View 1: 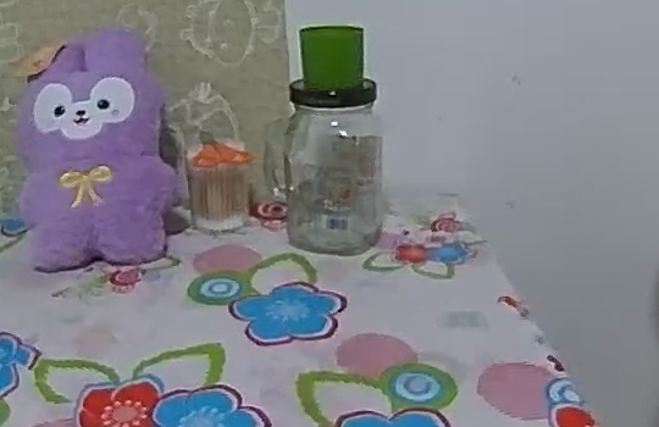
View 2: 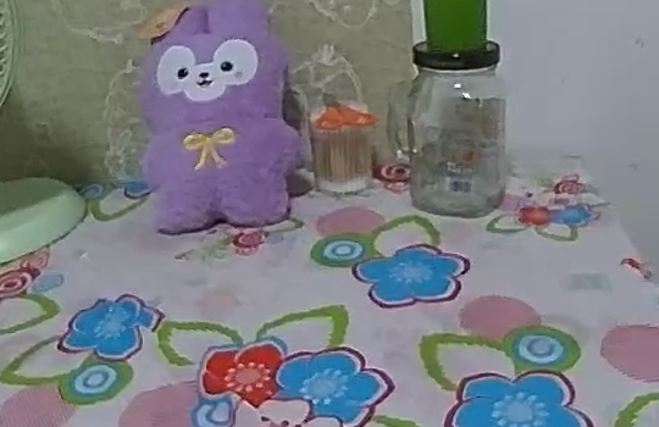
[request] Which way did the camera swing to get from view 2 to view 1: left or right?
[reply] right
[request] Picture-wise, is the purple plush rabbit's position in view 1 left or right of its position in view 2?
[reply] left
